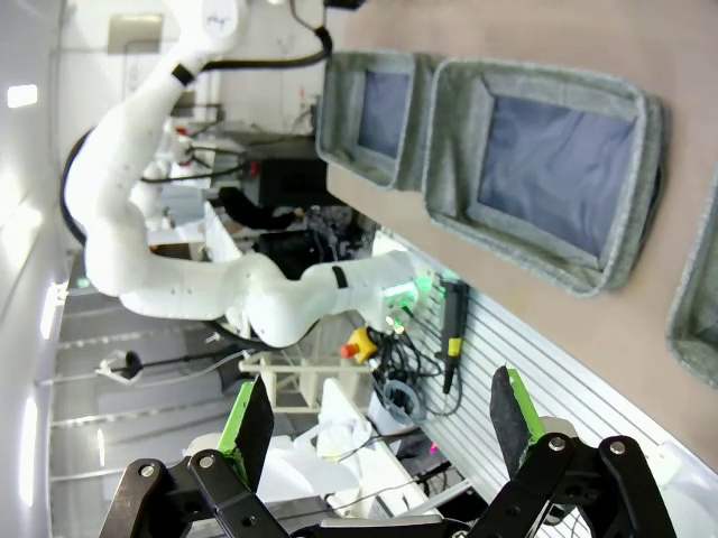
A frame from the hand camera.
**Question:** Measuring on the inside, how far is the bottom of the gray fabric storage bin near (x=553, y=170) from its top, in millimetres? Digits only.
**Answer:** 77

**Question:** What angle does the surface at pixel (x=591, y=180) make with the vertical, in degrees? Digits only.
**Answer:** 89

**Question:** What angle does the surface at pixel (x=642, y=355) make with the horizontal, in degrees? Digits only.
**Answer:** 0

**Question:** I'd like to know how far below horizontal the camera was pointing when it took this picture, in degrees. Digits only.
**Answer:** 29

